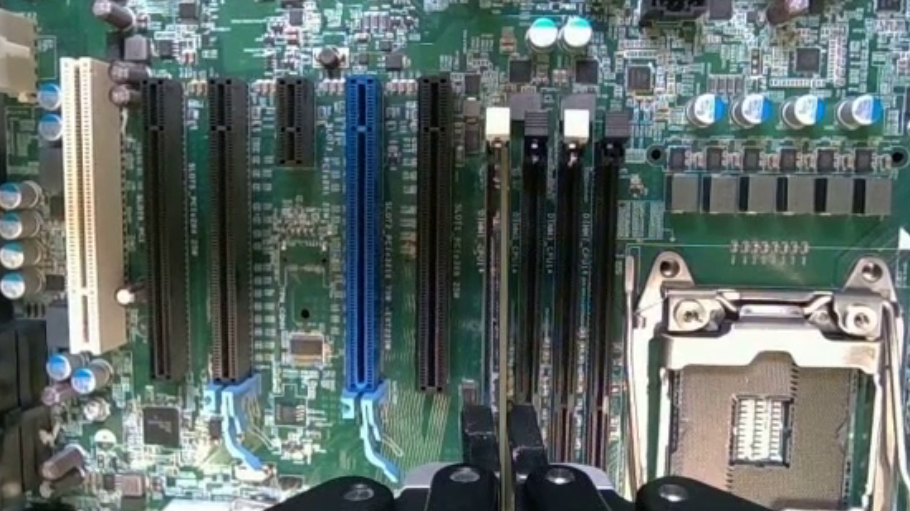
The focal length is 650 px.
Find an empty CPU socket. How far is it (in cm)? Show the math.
Pixel: (763, 417)
Edge pixels: (636, 387), (884, 393)
Size in pixels = √((884 − 636)² + (393 − 387)²) = 248 px
Real size ≈ 6.7 cm
Distance = focal length × real size ÷ size in pixels = 650 × 6.7 ÷ 248 = 17.6 cm
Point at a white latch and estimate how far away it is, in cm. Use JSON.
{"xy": [498, 121], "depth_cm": 17.0}
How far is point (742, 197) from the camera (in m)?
0.180
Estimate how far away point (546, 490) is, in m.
0.108
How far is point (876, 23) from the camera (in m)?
0.177
